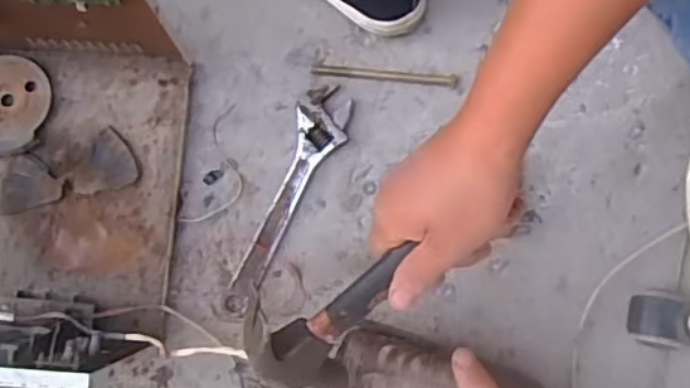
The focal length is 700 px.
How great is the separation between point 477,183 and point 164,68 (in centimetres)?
42.2

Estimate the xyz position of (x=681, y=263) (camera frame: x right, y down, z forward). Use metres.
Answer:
(0.308, 0.064, 0.641)

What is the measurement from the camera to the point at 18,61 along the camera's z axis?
2.248ft

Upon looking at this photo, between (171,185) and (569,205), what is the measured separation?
0.384 m

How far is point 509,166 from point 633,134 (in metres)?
0.372

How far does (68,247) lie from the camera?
2.208 feet

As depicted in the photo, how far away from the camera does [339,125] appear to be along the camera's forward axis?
0.684 m

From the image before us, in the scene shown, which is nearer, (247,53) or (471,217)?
(471,217)

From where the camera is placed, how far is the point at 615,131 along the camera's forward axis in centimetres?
68.7

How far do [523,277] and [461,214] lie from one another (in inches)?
12.11

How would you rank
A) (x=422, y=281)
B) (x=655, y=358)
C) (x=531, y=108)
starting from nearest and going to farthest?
(x=531, y=108)
(x=422, y=281)
(x=655, y=358)

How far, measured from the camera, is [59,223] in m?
0.675

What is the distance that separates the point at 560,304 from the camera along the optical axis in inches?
25.84

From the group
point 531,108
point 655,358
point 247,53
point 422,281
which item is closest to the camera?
point 531,108

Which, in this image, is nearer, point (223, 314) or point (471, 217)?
point (471, 217)

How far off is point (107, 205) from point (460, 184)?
1.360ft

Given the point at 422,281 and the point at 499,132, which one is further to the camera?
the point at 422,281

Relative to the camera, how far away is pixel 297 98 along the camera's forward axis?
69.8 centimetres

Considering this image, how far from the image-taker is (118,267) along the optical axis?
0.669m

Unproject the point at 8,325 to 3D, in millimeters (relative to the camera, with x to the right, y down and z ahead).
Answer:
(-283, 110, 589)

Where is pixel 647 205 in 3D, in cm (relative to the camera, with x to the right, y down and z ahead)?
(28.8, 1.1, 66.7)

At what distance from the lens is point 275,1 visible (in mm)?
722

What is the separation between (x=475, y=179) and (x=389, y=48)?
35.8cm
